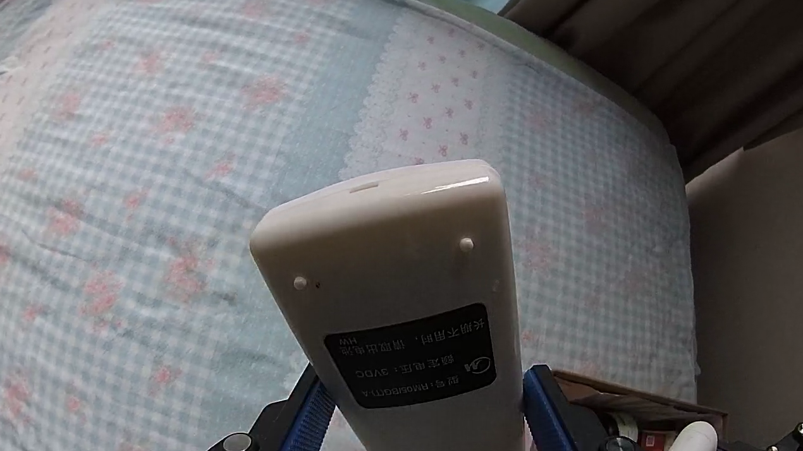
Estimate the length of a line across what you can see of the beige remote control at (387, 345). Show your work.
Physical size ~ 5.5 cm
Opposite edges: (307, 357), (518, 327)
Size in pixels = sqrt((518 - 307)**2 + (357 - 327)**2) = 213 px
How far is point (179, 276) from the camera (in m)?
0.30
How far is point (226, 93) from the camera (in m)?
0.37
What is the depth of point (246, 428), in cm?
29.3
